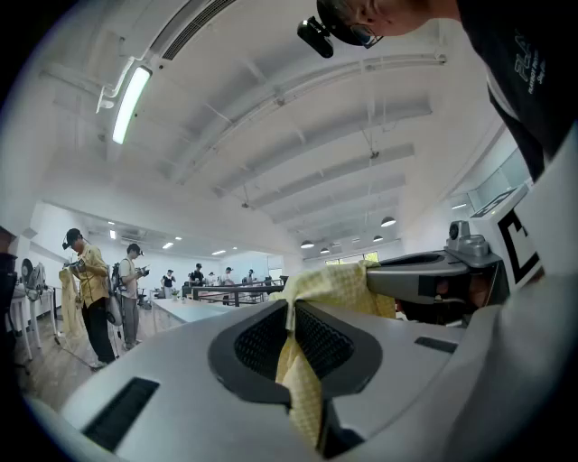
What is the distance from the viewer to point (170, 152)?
1975 mm

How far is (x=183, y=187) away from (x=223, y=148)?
152.7cm

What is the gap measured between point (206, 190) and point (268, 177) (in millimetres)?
1838

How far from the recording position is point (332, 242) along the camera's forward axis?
7.074 metres

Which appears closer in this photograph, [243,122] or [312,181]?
[243,122]

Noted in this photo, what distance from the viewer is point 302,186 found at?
13.381 feet

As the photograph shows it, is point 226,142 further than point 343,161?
No

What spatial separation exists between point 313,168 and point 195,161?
288.1cm

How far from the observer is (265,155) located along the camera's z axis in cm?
286.5

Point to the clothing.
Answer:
[334, 283]

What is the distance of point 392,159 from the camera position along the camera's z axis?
291.1 centimetres

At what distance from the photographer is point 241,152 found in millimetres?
2639

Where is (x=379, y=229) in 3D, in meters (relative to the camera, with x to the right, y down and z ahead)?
(4.946, -0.086, 6.427)

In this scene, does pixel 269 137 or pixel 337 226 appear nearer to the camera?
pixel 269 137

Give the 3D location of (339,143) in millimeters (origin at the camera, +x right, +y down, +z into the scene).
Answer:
(1199, -2035, 2691)

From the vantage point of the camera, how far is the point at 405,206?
16.005ft

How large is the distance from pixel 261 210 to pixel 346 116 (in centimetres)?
418.9

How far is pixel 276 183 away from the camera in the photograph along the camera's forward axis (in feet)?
12.972
